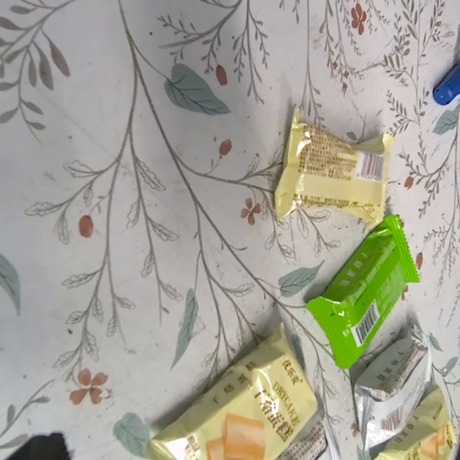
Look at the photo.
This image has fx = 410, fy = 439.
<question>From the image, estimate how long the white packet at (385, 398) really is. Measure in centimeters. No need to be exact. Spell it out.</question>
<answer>seven centimetres</answer>
